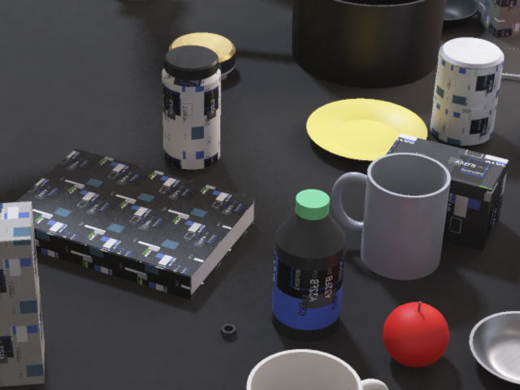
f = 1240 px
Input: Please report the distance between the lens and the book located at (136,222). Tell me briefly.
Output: I'd say 1.27m.
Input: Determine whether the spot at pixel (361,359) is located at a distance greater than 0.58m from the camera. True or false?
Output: true
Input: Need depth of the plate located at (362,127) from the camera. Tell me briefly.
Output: Estimated at 1.48m.
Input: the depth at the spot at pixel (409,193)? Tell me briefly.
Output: Looks like 1.28m.
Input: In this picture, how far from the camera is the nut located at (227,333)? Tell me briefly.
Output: I'd estimate 1.16m.
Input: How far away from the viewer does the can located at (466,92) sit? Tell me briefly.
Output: Close to 1.42m.
